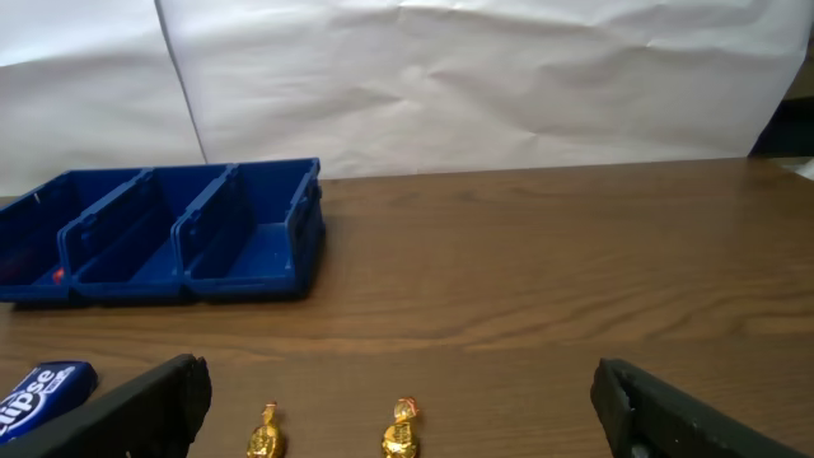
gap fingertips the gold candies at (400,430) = 17.9 cm
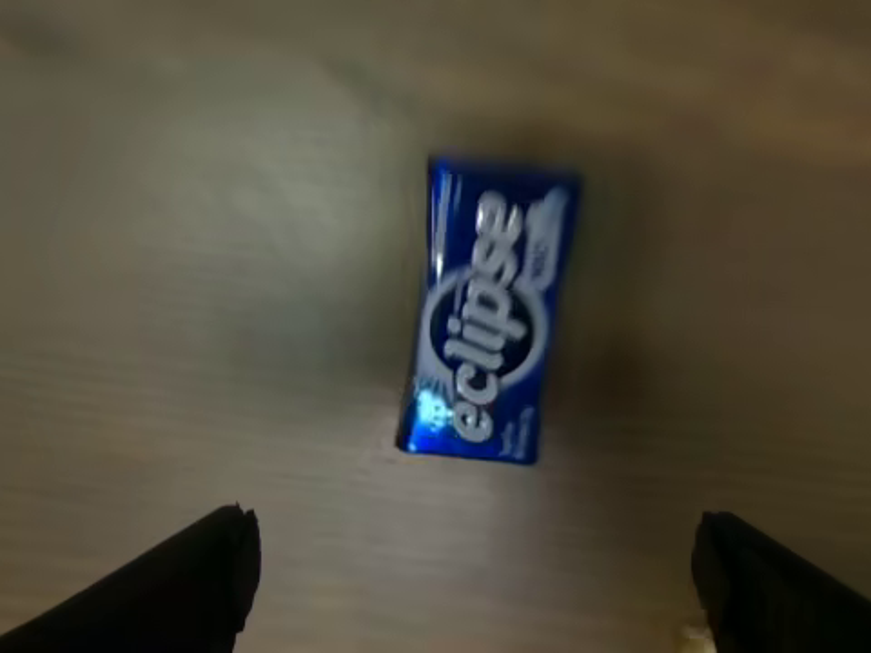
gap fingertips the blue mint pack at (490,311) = 5.9 cm
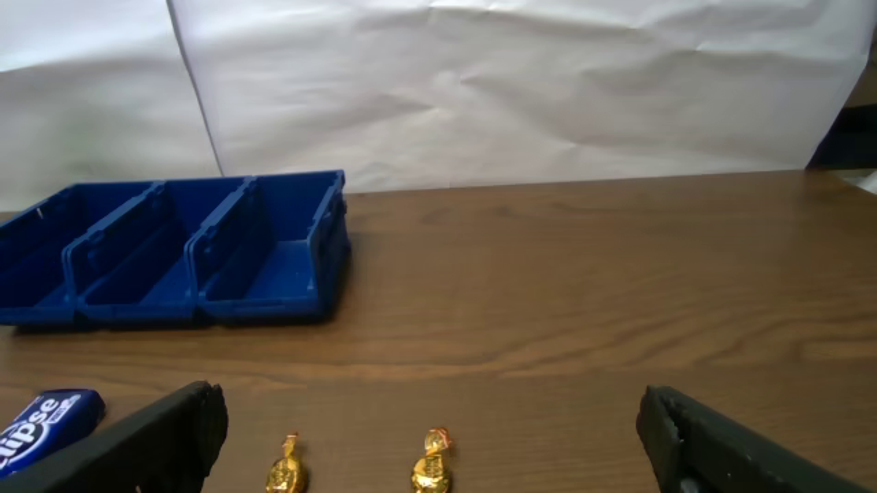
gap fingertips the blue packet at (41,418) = 31.7 cm
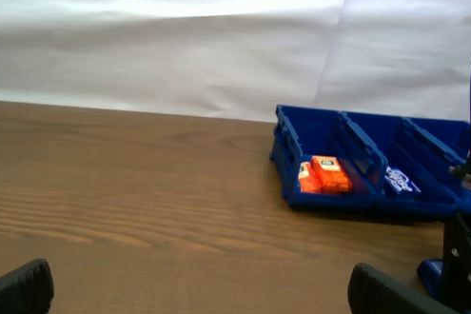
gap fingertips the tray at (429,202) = 42.8 cm
